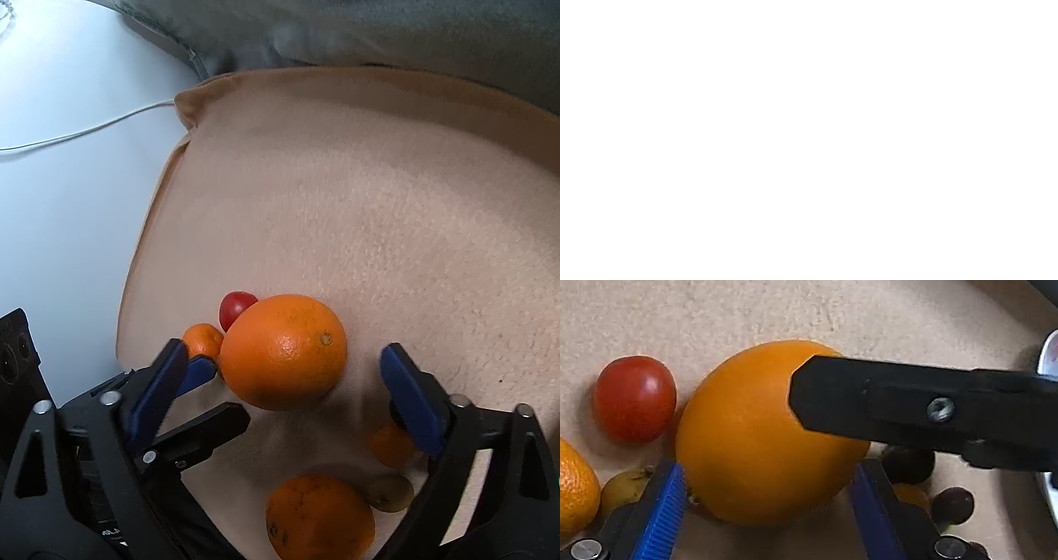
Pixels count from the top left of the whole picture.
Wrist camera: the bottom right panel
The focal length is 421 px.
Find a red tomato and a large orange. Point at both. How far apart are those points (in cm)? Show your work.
Red tomato: pixel (635, 407), depth ≈ 14.1 cm
Large orange: pixel (766, 433), depth ≈ 12.4 cm
Gap across the image ≈ 4.6 cm
Depth gap = 14.1 - 12.4 = 1.7 cm
Total distance = √(gap across the image² + depth gap²) = √(4.6² + 1.7²) = 4.9 cm
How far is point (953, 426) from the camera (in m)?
0.07
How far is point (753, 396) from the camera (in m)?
0.13
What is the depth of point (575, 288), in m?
0.16
